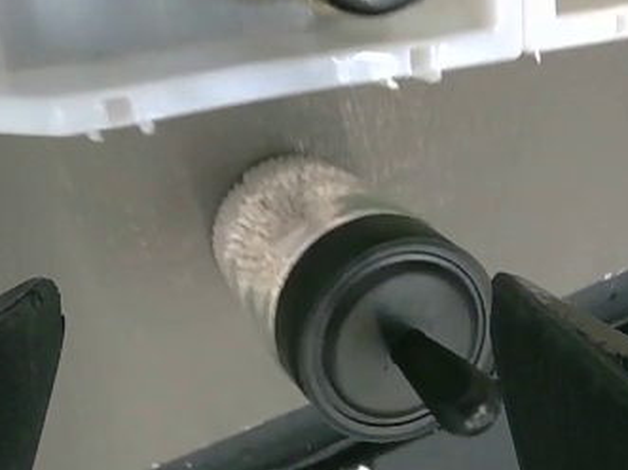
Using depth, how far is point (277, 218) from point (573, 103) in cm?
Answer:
15.4
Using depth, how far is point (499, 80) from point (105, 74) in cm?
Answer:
17.2
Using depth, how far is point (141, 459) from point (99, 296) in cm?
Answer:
7.7
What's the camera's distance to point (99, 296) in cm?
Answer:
28.7
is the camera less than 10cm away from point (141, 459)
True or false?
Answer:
False.
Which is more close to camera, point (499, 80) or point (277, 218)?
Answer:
point (277, 218)
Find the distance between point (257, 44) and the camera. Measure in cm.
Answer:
27.2
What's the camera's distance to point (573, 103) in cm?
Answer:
33.5
